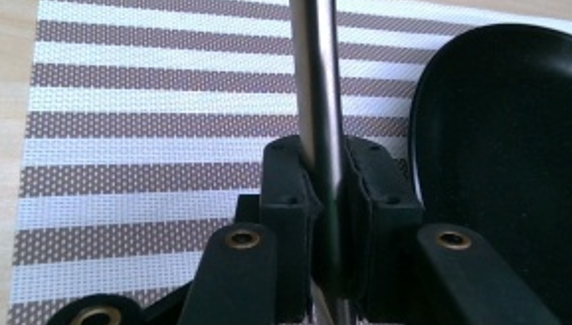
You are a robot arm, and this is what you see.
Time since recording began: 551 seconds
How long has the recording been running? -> 551 seconds
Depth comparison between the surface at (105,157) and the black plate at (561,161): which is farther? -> the black plate at (561,161)
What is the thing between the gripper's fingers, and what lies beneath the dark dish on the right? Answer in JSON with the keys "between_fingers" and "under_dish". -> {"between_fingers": "long silver utensil", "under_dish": "striped placemat"}
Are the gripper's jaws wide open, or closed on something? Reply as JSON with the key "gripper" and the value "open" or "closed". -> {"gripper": "closed"}
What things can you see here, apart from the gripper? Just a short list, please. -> A silver metal utensil, a black plate, a striped placemat
